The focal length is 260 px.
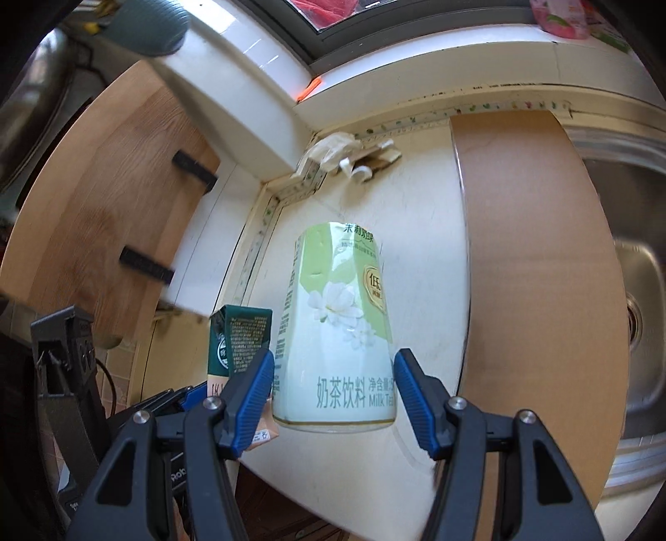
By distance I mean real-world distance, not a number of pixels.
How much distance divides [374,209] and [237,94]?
0.909ft

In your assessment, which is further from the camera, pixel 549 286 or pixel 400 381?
pixel 549 286

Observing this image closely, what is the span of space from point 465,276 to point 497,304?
0.148 feet

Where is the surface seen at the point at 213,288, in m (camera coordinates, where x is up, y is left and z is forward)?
(-0.004, 0.195, 0.380)

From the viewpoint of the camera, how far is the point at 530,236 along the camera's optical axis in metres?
0.184

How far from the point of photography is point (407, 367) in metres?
0.101

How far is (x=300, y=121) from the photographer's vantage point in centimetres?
39.2

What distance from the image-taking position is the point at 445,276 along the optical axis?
23.4cm

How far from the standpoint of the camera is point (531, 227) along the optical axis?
186mm

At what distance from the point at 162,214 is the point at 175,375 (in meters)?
0.400

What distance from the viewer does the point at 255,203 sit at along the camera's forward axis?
437 millimetres

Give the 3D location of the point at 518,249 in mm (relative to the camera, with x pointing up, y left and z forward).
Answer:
(34, -171, 189)

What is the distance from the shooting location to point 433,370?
0.682ft

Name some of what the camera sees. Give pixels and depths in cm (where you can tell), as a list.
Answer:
- brown cardboard sheet (532,249): 18.0 cm
- wooden cutting board (96,232)
- dark green carton (239,337): 18.3 cm
- steel sink (641,316)

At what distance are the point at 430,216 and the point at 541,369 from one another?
0.652ft

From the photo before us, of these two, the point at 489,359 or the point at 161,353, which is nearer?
the point at 489,359

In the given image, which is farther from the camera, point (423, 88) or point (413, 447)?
point (423, 88)

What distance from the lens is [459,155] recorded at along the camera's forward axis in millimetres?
260
